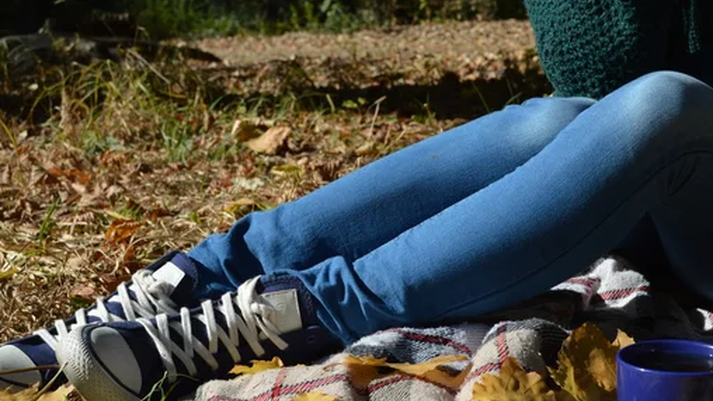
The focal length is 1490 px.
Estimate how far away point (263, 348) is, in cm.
126.6
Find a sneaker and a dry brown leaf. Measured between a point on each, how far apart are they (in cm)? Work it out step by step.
Sneaker: pixel (195, 342), depth ≈ 124.6 cm
Dry brown leaf: pixel (418, 370), depth ≈ 118.4 cm
Gap in the image plane ≈ 18.7 cm
Depth gap = 124.6 - 118.4 = 6.2 cm
Straight-line distance = √(gap in the image plane² + depth gap²) = √(18.7² + 6.2²) = 19.7 cm
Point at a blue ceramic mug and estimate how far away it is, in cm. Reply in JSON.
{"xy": [687, 397], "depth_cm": 99.1}
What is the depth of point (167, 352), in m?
1.232
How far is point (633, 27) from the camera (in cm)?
131.3
